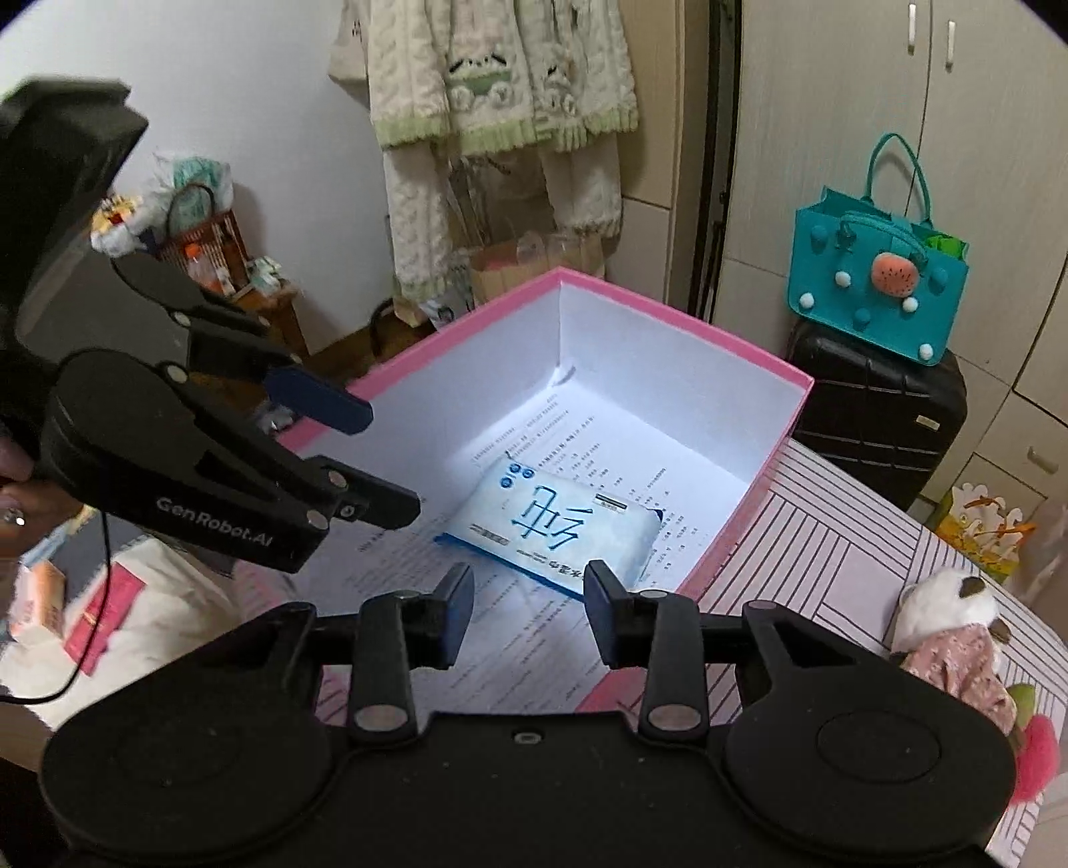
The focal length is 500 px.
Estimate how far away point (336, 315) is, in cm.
140.9
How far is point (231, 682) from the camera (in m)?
0.062
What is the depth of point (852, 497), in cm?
32.3
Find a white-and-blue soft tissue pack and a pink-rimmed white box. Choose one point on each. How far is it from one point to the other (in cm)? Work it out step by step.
White-and-blue soft tissue pack: pixel (555, 528), depth: about 30.3 cm
Pink-rimmed white box: pixel (668, 314), depth: about 30.4 cm
Offset in the image plane: about 15.5 cm
Depth offset = 30.4 - 30.3 = 0.1 cm
Distance = sqrt(offset in the image plane^2 + depth offset^2) = sqrt(15.5^2 + 0.1^2) = 15.5 cm
